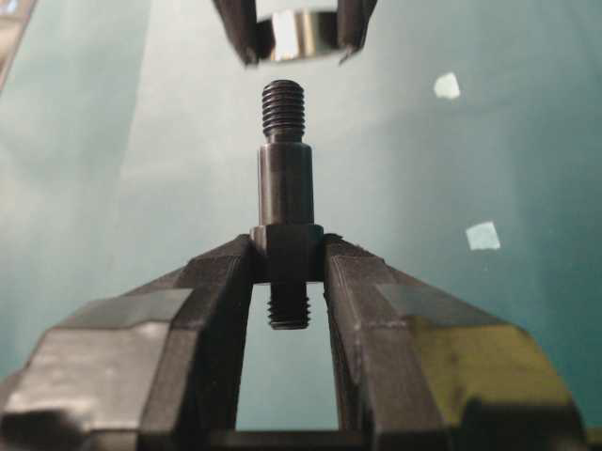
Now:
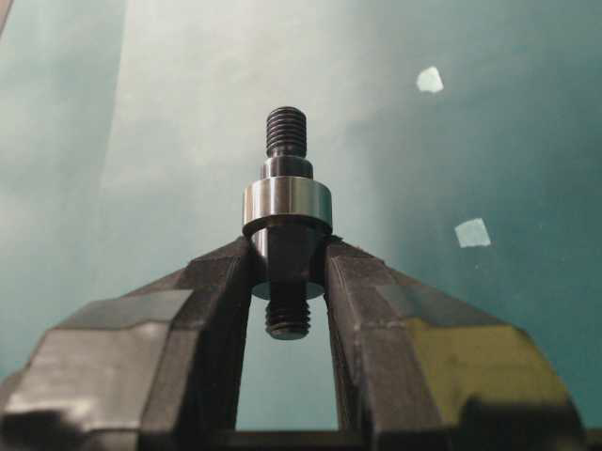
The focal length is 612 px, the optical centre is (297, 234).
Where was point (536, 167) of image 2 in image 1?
[548, 175]
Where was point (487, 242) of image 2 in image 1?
[497, 246]
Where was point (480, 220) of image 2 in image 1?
[490, 224]
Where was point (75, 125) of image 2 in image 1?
[97, 117]
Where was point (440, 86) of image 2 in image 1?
[457, 93]
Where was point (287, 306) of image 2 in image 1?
moved
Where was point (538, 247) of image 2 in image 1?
[546, 252]
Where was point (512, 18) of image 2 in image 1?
[530, 28]
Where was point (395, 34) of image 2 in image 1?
[415, 39]
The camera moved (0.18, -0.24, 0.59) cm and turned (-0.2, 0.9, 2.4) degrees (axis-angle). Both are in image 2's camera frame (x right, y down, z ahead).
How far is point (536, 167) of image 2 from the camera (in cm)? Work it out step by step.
In image 1: (548, 175)
Lens distortion: small
Without the rotation = (548, 175) rotated by (0.2, -0.9, -2.4) degrees = (534, 163)
Disparity in y = 163 - 167 = -4 px, too small to triangulate
Depth ≈ 20.7 cm
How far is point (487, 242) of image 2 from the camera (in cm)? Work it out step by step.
In image 1: (497, 246)
Lens distortion: small
Without the rotation = (497, 246) rotated by (0.2, -0.9, -2.4) degrees = (487, 236)
Disparity in y = 236 - 242 = -6 px, too small to triangulate
Depth ≈ 20.4 cm
